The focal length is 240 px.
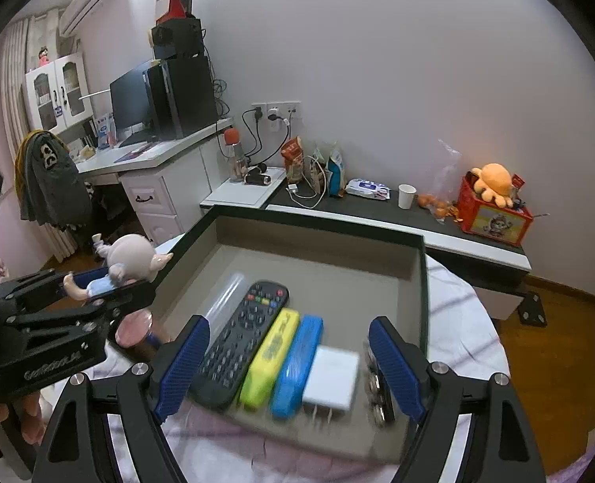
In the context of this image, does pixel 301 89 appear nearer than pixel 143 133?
Yes

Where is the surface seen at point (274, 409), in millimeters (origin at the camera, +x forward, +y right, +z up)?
(161, -17, -134)

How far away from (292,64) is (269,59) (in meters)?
0.12

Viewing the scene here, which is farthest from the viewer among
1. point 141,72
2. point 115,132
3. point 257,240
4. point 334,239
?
point 115,132

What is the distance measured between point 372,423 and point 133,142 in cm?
156.9

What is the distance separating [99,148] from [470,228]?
251.9 centimetres

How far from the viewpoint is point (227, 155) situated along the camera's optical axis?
1.07 m

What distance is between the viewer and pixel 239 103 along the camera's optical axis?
3.502 feet

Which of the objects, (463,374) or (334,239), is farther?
(334,239)

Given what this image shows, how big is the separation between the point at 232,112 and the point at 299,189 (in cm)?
55.5

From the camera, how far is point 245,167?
3.687 feet

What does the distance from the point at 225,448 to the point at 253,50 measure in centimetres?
129.3

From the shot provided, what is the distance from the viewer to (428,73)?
695 millimetres

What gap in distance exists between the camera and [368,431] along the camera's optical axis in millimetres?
151

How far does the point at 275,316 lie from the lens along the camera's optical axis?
0.24 meters

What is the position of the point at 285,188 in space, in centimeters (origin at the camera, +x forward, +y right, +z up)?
(112.1, -5.3, 24.7)

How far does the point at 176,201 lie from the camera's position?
892mm

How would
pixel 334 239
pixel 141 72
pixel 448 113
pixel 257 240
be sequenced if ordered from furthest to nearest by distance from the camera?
pixel 141 72, pixel 448 113, pixel 257 240, pixel 334 239

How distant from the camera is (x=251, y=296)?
0.840ft

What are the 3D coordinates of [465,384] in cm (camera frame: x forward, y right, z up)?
(6.0, 6.1, -5.0)

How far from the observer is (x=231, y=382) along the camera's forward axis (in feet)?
0.59

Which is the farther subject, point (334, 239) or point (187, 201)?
point (187, 201)

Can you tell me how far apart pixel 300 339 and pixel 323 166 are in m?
0.90
